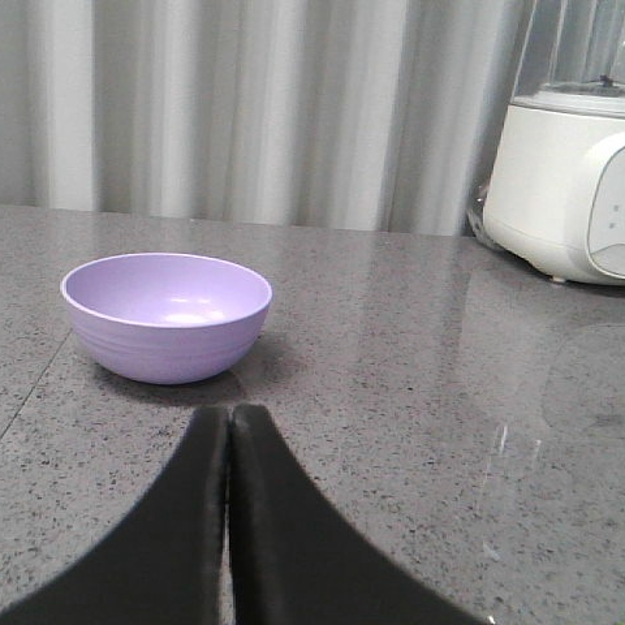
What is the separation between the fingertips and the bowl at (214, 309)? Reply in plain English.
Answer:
The separation between the fingertips and the bowl at (214, 309) measures 34.7 cm.
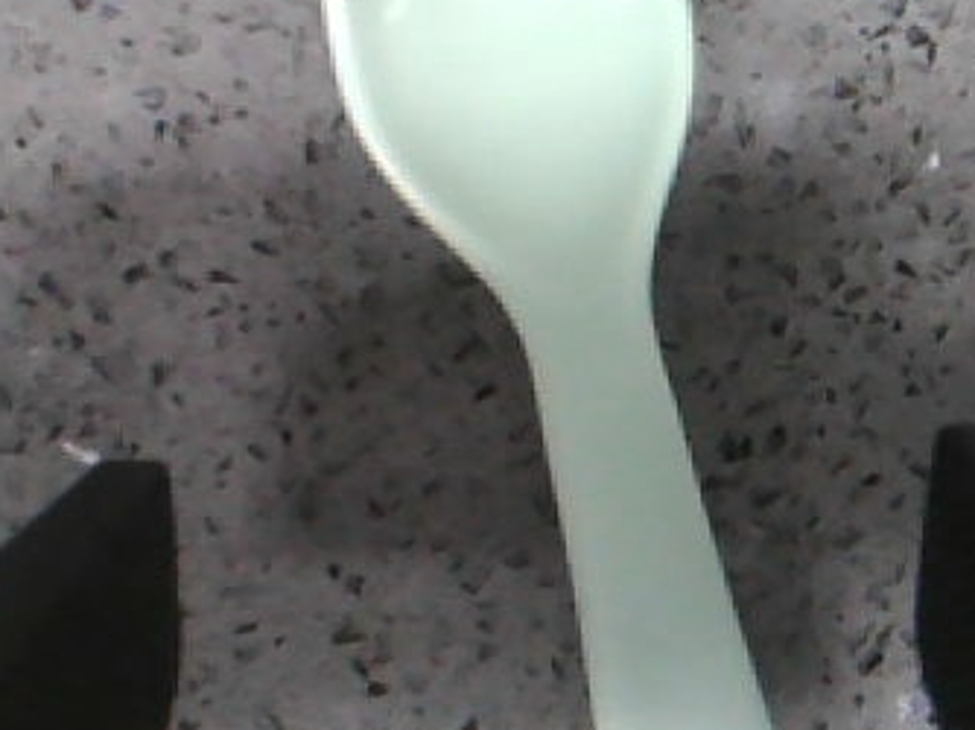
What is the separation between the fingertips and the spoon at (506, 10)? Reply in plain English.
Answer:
The separation between the fingertips and the spoon at (506, 10) measures 5.1 cm.
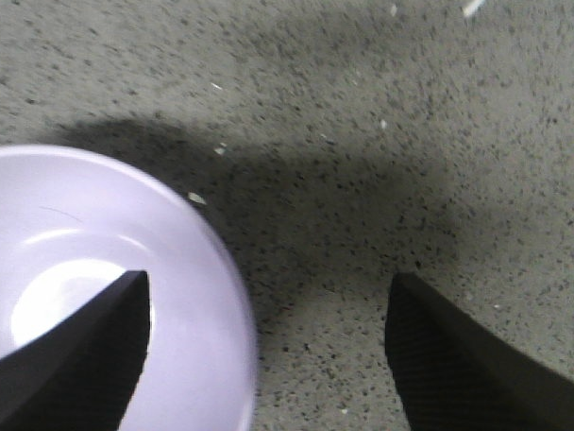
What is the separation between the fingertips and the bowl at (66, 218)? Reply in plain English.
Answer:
The separation between the fingertips and the bowl at (66, 218) measures 10.0 cm.
